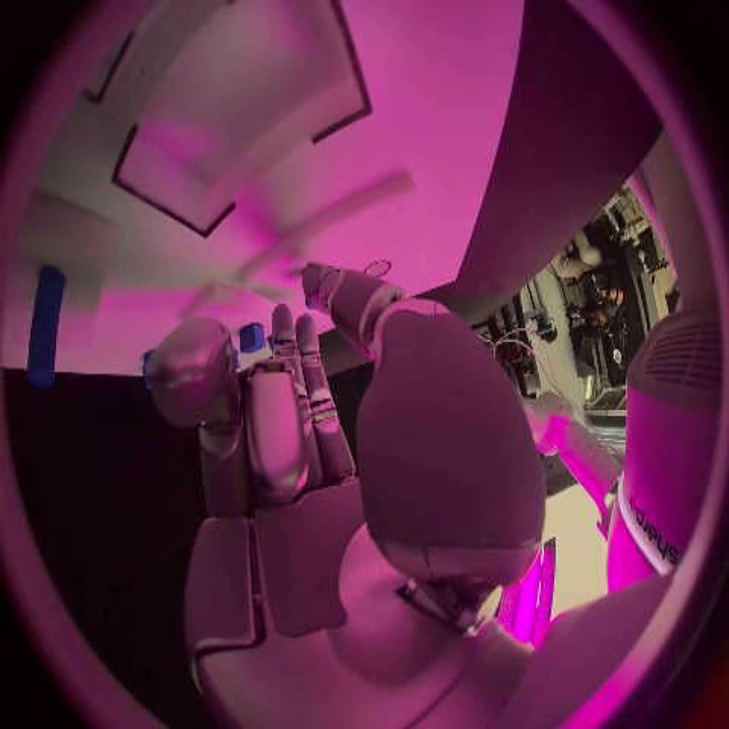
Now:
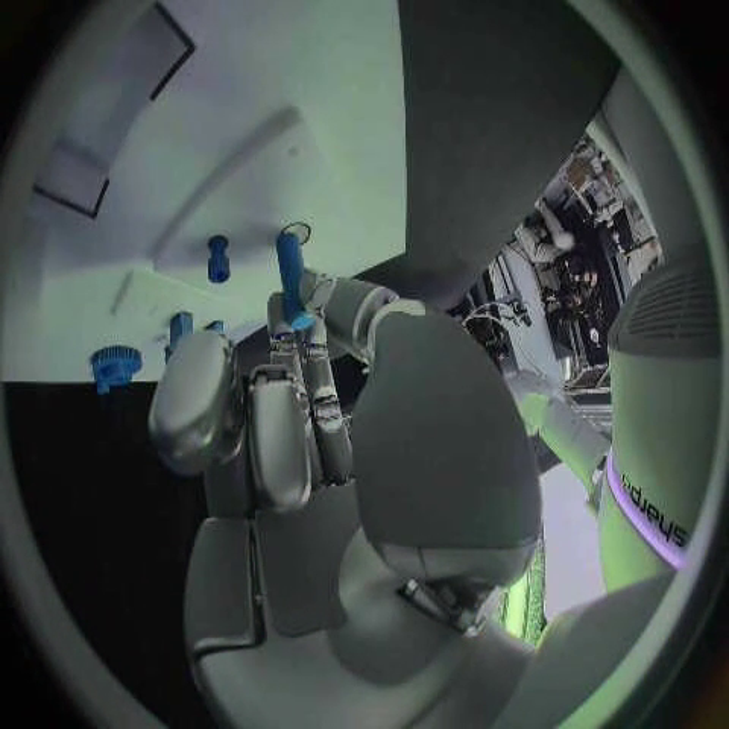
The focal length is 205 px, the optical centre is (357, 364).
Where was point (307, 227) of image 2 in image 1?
[388, 264]
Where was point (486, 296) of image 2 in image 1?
[516, 318]
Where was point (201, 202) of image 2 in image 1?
[306, 234]
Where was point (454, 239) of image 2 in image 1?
[498, 270]
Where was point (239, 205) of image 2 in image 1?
[340, 242]
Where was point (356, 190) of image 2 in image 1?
[433, 236]
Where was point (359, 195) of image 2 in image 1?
[434, 239]
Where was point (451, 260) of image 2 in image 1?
[491, 286]
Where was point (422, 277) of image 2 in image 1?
[463, 299]
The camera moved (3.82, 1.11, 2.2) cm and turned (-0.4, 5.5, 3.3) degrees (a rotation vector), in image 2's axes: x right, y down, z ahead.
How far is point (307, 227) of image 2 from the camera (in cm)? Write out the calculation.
Match in image 1: (388, 264)
Lens distortion: too large to triangulate
Depth by eye ≈ 12.2 cm
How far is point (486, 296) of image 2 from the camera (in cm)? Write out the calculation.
Match in image 1: (516, 318)
Lens distortion: too large to triangulate
Depth by eye ≈ 51.1 cm
